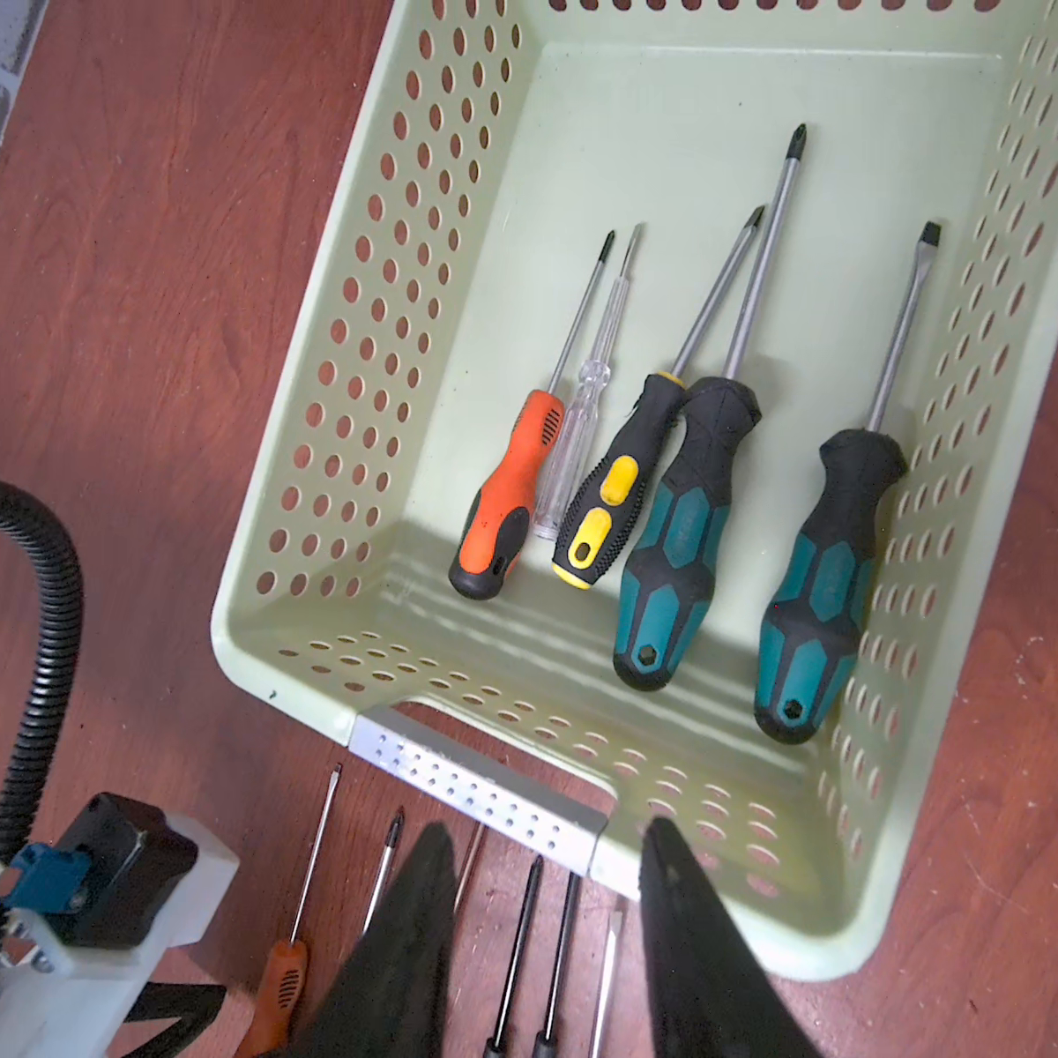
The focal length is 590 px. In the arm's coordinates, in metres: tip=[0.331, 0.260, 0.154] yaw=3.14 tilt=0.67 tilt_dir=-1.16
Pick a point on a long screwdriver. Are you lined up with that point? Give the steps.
Long screwdriver: at (672, 560)
Where the gripper would land, going straight down: (677, 718)
Offset right in the image ~ 0.004 m
Offset up in the image ~ 0.055 m
Image right, in the arm's axes = (cos(yaw), sin(yaw)) = (cos(3.14), sin(3.14)) = (-1.000, 0.002)
Image up, in the arm's axes = (-sin(yaw), cos(yaw)) = (-0.002, -1.000)
Move = offset right * image right + offset up * image up = 0.004 * (-1.000, 0.002) + 0.055 * (-0.002, -1.000) = (-0.004, -0.055) m
Target = tip + move = (0.331, 0.260) + (-0.004, -0.055) = (0.327, 0.205) m
Length of the move = sqrt((-0.004)**2 + (-0.055)**2) = 0.055 m
Lined up (within 0.02 m)? 0.055 >= 0.02, so no
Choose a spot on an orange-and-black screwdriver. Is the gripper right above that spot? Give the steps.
Orange-and-black screwdriver: at (502, 512)
Where the gripper would land, going straight down: (677, 718)
Offset right in the image ~ -0.064 m
Offset up in the image ~ 0.075 m
Image right, in the arm's axes = (cos(yaw), sin(yaw)) = (cos(3.14), sin(3.14)) = (-1.000, 0.002)
Image up, in the arm's axes = (-sin(yaw), cos(yaw)) = (-0.002, -1.000)
Move = offset right * image right + offset up * image up = -0.064 * (-1.000, 0.002) + 0.075 * (-0.002, -1.000) = (0.064, -0.075) m
Target = tip + move = (0.331, 0.260) + (0.064, -0.075) = (0.395, 0.185) m
Length of the move = sqrt(0.064**2 + (-0.075)**2) = 0.099 m
Lined up (within 0.02 m)? 0.099 >= 0.02, so no
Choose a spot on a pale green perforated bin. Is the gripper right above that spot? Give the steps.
Pale green perforated bin: at (548, 126)
Where the gripper would land, going straight down: (677, 718)
Offset right in the image ~ -0.051 m
Offset up in the image ~ 0.245 m
Image right, in the arm's axes = (cos(yaw), sin(yaw)) = (cos(3.14), sin(3.14)) = (-1.000, 0.002)
Image up, in the arm's axes = (-sin(yaw), cos(yaw)) = (-0.002, -1.000)
Move = offset right * image right + offset up * image up = -0.051 * (-1.000, 0.002) + 0.245 * (-0.002, -1.000) = (0.051, -0.245) m
Target = tip + move = (0.331, 0.260) + (0.051, -0.245) = (0.382, 0.015) m
Length of the move = sqrt(0.051**2 + (-0.245)**2) = 0.250 m
Lined up (within 0.02 m)? 0.250 >= 0.02, so no
